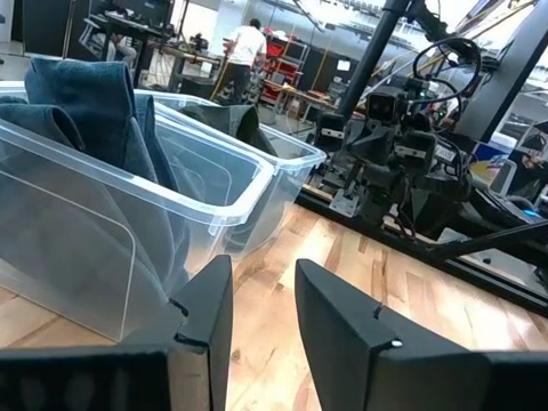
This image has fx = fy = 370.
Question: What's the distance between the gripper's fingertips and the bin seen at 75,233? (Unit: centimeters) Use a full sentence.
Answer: The bin seen at 75,233 is located 22.9 cm from the end effector's fingertips.

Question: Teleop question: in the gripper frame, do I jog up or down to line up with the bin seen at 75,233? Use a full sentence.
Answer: To aim directly at the bin seen at 75,233, the end effector must shift, in its own frame, down.

